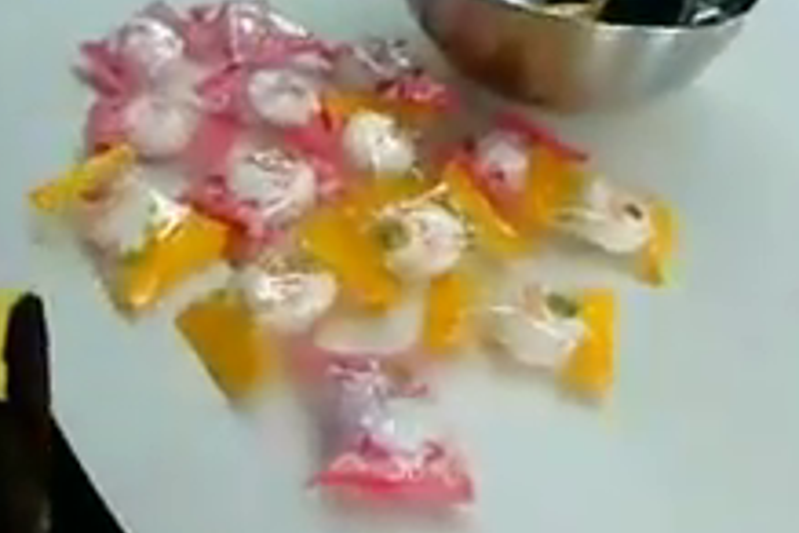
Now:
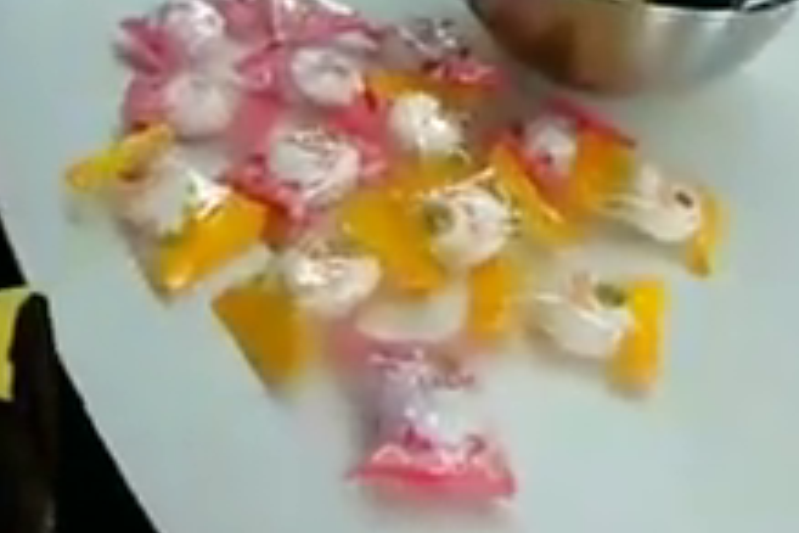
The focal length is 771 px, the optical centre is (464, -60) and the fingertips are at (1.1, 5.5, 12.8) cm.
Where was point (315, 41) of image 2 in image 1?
[272, 63]
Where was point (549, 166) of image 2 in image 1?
[501, 181]
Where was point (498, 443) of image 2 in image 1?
[455, 450]
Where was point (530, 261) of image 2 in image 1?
[484, 273]
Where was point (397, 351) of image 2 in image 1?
[353, 362]
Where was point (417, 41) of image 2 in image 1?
[372, 62]
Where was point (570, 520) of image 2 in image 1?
[529, 524]
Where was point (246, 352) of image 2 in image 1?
[208, 366]
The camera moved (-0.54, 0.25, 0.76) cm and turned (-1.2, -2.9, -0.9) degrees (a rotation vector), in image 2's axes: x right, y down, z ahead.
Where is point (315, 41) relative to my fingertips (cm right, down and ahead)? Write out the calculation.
In image 1: (272, 63)
Lens distortion: small
Without the rotation = (272, 63) rotated by (1.2, 2.9, 0.9) degrees = (312, 43)
Parallax in x = 312 − 315 = -3 px, too small to triangulate
Depth ≈ 37.5 cm
Right of the camera ≈ -7.4 cm
Down from the camera ≈ 5.0 cm
From the fingertips = (right, down, depth) − fingertips = (-7.4, 5.0, 37.5) − (1.1, 5.5, 12.8) = (-8.5, -0.5, 24.7) cm
Between the fingers? no
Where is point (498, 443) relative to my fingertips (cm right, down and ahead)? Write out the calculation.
In image 1: (455, 450)
Lens distortion: too large to triangulate
Depth ≈ 19.5 cm
Right of the camera ≈ 1.0 cm
Down from the camera ≈ 15.1 cm
From the fingertips = (right, down, depth) − fingertips = (1.0, 15.1, 19.5) − (1.1, 5.5, 12.8) = (-0.1, 9.6, 6.7) cm
Between the fingers? no
